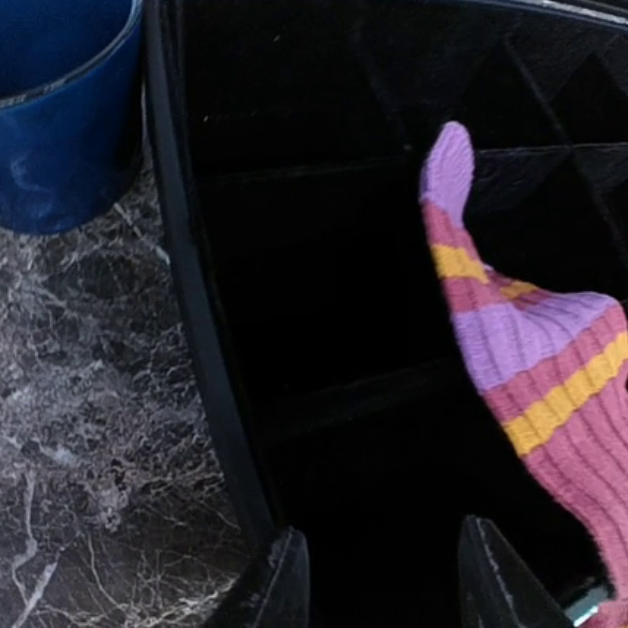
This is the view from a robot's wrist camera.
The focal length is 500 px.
Question: If you read the photo like a line of Hebrew text, does the dark blue cup come before or after the middle?
[A] before [B] after
Answer: [B] after

Question: From the camera's view, would pushing the sock located at 546,353 on its left side make it slide toward the dark blue cup?
[A] yes [B] no
Answer: [B] no

Question: If an object at the centre and the sock located at 546,353 were listed from right to left, would the sock located at 546,353 be listed before or after the centre object?
[A] after [B] before
Answer: [B] before

